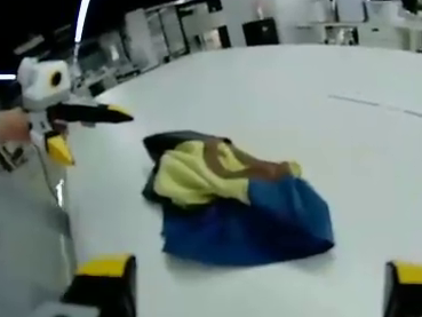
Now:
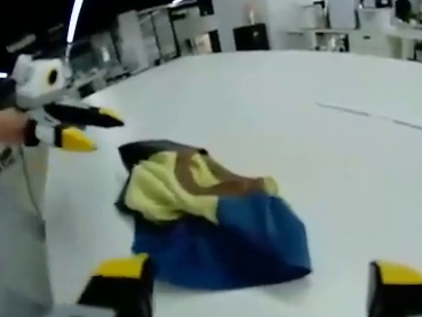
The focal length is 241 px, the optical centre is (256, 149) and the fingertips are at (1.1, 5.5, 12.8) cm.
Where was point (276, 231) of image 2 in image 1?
[303, 209]
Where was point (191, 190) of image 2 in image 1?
[221, 175]
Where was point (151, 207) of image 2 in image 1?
[181, 193]
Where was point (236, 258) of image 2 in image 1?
[266, 235]
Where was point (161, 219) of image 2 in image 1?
[192, 203]
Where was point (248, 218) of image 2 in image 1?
[277, 198]
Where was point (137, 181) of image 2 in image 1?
[166, 169]
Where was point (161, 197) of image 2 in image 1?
[192, 183]
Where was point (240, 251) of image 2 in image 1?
[270, 229]
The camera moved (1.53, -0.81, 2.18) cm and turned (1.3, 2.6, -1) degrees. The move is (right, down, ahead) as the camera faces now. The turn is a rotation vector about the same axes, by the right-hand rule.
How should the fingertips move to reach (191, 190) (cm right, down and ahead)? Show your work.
Same point in image 1: (221, 175)
Lens distortion: too large to triangulate
Depth by eye: about 22.8 cm
Right of the camera: about -6.3 cm
Down from the camera: about 4.0 cm
Offset = (right, down, depth) - fingertips = (-6.3, 4.0, 22.8) - (1.1, 5.5, 12.8) = (-7.4, -1.5, 10.0) cm
Between the fingers? no
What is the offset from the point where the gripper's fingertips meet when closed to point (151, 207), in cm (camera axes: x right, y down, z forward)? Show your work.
Same point in image 1: (181, 193)
Lens distortion: too large to triangulate
Depth by eye: about 23.8 cm
Right of the camera: about -11.3 cm
Down from the camera: about 6.3 cm
Offset = (right, down, depth) - fingertips = (-11.3, 6.3, 23.8) - (1.1, 5.5, 12.8) = (-12.4, 0.8, 11.0) cm
Between the fingers? no
